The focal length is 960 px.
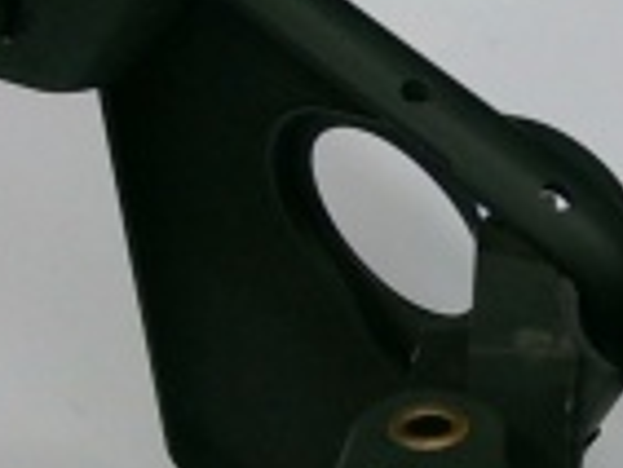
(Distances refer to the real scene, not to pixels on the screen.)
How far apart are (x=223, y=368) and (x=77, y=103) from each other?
21.6 cm

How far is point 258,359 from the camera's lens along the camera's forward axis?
0.14 metres

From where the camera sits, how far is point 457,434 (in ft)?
0.23

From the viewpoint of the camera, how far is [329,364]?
0.454 ft

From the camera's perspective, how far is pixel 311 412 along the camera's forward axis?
0.14 meters

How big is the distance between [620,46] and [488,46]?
5.2 centimetres

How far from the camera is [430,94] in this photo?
0.10 metres

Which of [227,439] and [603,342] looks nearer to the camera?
[603,342]

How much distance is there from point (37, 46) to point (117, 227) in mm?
211

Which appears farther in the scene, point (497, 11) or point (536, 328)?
point (497, 11)

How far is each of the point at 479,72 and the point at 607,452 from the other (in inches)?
5.76

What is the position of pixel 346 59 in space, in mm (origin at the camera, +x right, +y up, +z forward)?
(4, 17, 97)

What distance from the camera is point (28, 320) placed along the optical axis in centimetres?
30.4

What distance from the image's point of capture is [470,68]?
13.71 inches

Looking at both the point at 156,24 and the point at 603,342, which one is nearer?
the point at 603,342

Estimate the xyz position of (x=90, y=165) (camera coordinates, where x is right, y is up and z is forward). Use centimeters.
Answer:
(-6.8, 2.2, 33.0)

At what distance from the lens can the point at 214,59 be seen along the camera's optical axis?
0.378 feet

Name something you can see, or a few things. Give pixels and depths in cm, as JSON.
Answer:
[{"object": "case", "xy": [214, 289], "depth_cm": 14.1}]
